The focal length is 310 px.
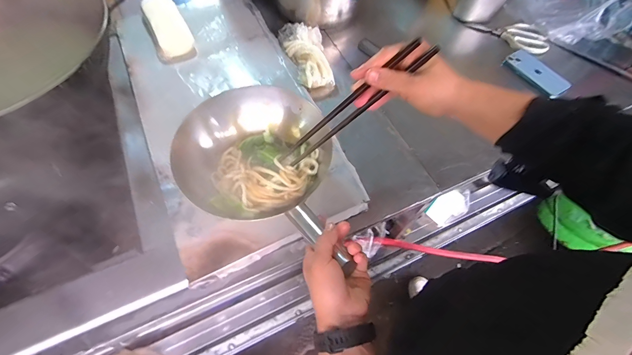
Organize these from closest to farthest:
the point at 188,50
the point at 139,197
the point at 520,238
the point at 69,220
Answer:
1. the point at 69,220
2. the point at 139,197
3. the point at 188,50
4. the point at 520,238

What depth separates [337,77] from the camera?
0.694 meters

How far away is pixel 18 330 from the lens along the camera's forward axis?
0.490 metres

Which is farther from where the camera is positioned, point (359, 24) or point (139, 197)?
point (359, 24)

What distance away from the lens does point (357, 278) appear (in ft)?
1.183

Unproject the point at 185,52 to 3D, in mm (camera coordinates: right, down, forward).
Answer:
(-282, -271, 659)

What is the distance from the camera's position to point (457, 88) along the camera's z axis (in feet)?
1.098

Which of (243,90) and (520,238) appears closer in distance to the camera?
(243,90)

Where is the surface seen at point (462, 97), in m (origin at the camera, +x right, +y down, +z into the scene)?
(0.162, -0.089, 0.337)

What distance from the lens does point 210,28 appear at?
2.350 ft

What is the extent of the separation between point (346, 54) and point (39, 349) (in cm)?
74.8

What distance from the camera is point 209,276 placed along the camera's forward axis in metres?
0.460

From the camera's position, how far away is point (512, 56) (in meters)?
0.729

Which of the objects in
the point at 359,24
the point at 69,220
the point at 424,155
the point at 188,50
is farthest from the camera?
the point at 359,24

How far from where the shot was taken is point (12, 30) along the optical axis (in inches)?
21.47

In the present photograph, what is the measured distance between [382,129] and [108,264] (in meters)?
0.527

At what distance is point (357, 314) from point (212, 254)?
0.838 ft

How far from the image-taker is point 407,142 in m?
0.609

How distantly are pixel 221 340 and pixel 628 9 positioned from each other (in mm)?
1210

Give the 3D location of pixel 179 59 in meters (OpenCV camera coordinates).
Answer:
(-0.294, -0.253, 0.657)

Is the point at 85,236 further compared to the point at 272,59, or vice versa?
the point at 272,59

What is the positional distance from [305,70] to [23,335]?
68.3 centimetres

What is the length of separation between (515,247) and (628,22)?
2.753ft
